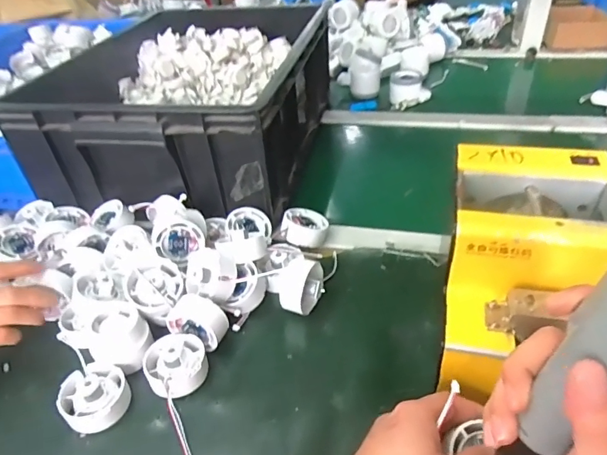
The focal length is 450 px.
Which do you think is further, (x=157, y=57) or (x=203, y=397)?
(x=157, y=57)

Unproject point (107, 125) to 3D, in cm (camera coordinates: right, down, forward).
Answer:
(-22.3, -11.6, 50.9)

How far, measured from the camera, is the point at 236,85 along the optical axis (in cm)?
80.8

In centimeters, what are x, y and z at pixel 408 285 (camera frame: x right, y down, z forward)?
(11.3, 6.2, 48.2)

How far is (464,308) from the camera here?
35.1cm

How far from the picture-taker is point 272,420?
15.04 inches

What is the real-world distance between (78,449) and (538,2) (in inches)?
43.92

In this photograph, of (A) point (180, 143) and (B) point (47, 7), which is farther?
(B) point (47, 7)

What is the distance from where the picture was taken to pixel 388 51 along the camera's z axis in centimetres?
102.3

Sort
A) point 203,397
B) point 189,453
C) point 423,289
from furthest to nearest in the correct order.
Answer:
point 423,289
point 203,397
point 189,453

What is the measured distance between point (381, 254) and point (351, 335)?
111 millimetres

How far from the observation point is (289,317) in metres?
0.467

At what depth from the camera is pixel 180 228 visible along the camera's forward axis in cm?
48.6

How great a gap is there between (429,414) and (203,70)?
687 mm

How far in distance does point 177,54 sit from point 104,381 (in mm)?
574

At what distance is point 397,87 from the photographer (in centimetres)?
83.4

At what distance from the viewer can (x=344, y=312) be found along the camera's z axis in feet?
1.525

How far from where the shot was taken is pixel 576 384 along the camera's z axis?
0.188 m

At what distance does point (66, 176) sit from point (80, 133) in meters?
0.093

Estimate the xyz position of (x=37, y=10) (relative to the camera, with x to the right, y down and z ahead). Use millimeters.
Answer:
(-684, -559, 1153)

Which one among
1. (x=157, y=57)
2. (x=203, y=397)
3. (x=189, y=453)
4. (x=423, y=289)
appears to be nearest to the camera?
(x=189, y=453)

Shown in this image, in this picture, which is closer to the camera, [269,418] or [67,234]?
[269,418]

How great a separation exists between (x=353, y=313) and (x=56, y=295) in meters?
0.305
